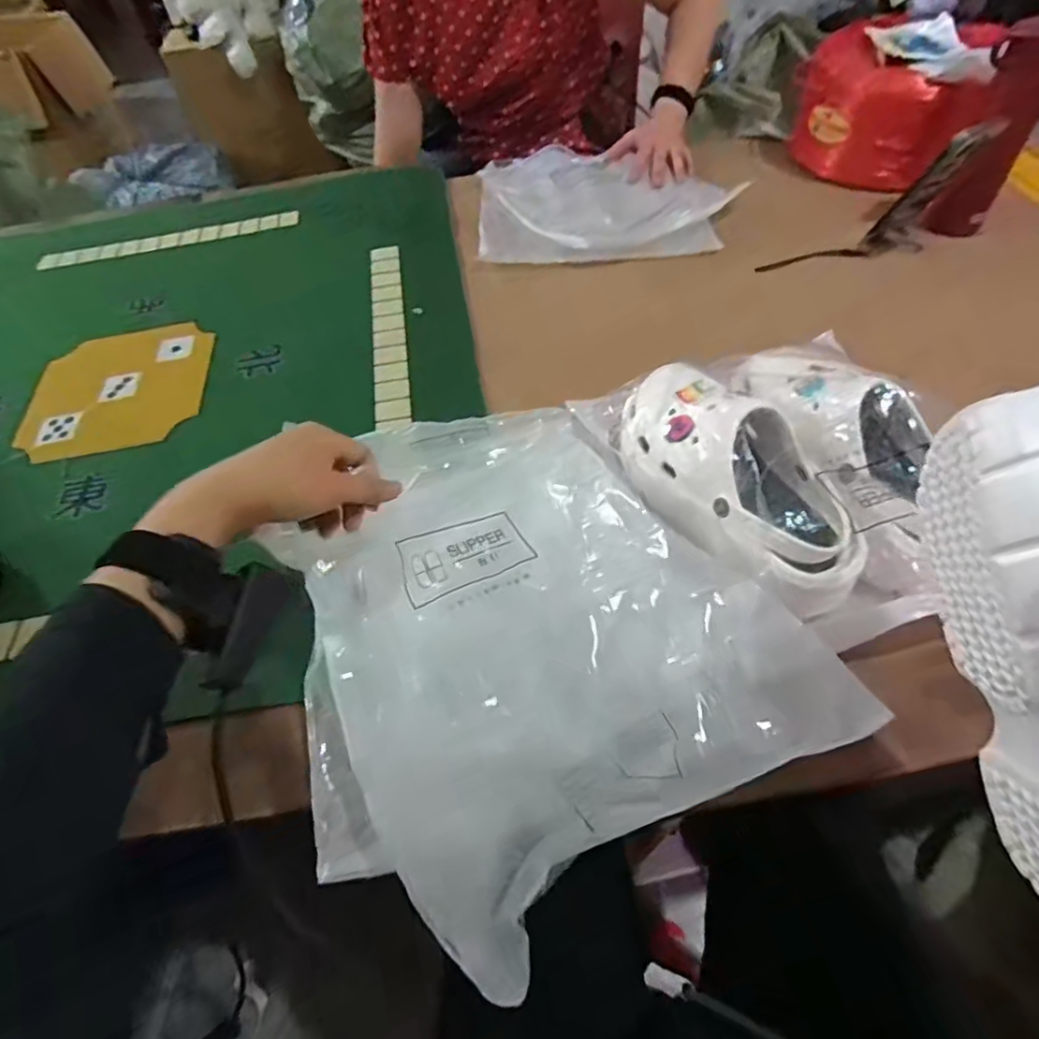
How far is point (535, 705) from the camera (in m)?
0.399
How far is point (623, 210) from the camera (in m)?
0.867
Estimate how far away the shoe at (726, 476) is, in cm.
50.5
